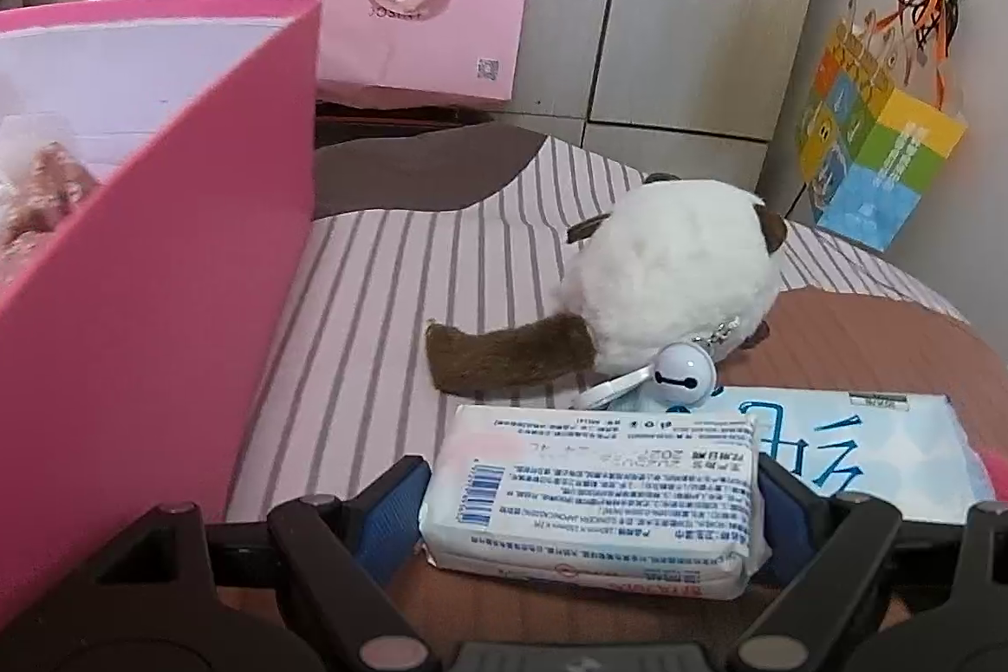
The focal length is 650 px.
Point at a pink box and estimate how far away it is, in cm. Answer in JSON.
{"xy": [102, 388], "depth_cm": 8.5}
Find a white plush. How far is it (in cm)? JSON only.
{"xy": [680, 258], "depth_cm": 21.2}
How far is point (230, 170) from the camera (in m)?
0.15
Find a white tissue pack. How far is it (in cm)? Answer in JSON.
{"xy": [588, 498], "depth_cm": 13.1}
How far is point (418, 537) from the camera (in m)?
0.13
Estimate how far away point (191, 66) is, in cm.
23.9
